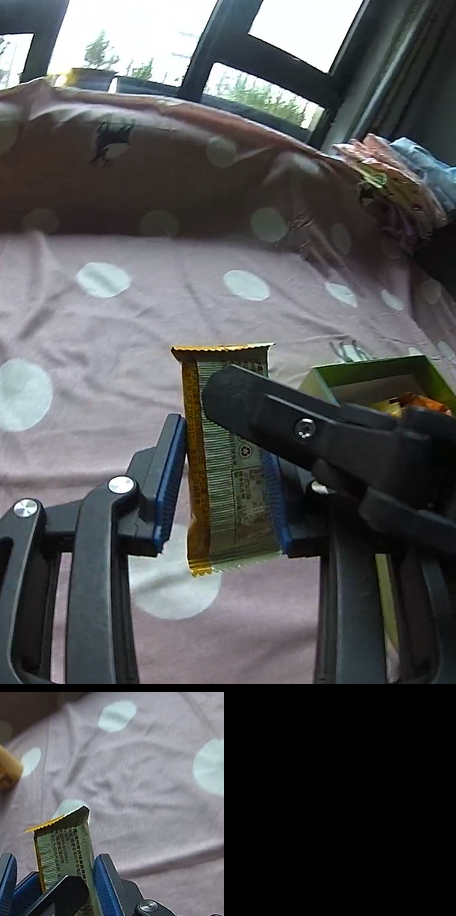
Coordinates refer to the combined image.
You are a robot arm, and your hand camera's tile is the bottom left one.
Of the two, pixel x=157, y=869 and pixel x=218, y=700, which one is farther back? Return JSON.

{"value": "pixel x=218, y=700"}

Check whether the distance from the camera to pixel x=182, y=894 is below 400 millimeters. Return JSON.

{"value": true}

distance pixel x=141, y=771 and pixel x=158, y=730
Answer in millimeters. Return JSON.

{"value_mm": 66}

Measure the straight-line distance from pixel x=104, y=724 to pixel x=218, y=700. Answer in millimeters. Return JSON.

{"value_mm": 181}

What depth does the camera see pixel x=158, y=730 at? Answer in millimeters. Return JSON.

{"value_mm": 307}

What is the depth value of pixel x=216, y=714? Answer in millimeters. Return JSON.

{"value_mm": 269}

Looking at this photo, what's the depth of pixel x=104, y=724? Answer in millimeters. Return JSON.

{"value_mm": 369}

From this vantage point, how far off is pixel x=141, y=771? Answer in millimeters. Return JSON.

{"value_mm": 289}

